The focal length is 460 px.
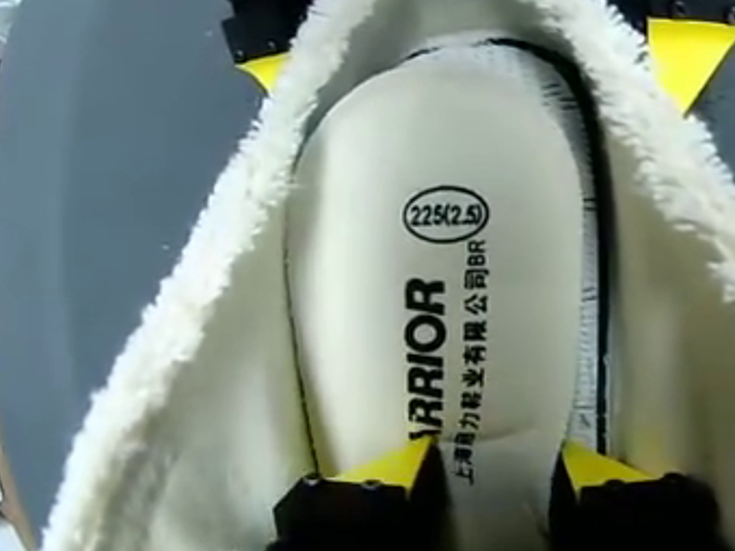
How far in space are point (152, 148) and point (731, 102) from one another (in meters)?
0.194

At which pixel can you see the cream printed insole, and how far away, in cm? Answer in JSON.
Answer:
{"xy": [450, 266], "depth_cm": 9.0}

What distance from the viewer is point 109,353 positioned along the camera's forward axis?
18.1cm

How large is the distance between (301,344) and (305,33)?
64 mm

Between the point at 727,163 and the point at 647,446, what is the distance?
72 mm

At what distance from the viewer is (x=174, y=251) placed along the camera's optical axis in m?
0.157

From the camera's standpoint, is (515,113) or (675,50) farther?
(515,113)

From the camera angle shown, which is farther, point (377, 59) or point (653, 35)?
point (377, 59)

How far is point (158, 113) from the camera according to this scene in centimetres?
16.3

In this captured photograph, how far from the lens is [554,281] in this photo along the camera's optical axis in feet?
0.278

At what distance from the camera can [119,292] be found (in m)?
0.174

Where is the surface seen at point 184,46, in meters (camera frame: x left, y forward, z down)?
(0.079, 0.158, -0.089)

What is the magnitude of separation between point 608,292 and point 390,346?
47 mm

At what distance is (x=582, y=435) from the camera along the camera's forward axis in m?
0.087

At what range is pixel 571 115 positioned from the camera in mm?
84

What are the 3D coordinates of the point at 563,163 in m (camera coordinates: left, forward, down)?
(-0.038, 0.083, -0.023)

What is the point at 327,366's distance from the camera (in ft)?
0.326
